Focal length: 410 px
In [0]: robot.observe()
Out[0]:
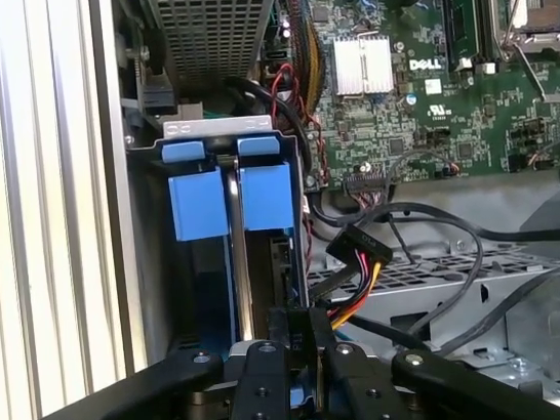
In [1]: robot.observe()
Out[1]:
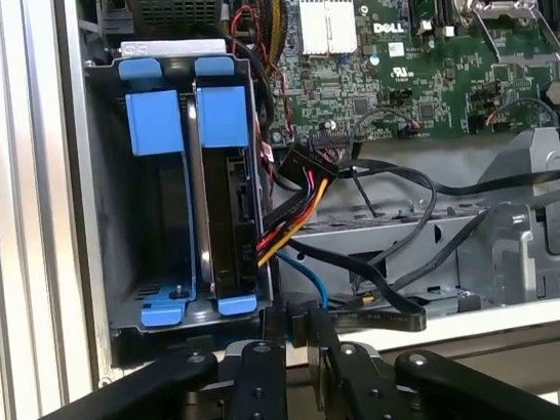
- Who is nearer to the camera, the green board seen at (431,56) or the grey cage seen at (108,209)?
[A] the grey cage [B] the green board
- A
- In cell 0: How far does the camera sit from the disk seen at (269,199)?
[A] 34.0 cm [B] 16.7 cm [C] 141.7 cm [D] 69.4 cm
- B
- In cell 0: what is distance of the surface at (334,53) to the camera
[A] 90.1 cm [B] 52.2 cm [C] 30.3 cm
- C
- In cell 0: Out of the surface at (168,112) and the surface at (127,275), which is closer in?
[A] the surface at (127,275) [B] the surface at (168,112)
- A
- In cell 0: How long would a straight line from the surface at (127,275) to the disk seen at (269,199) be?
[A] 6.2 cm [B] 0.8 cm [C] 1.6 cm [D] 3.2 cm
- A
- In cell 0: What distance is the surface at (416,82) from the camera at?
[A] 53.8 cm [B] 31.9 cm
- B
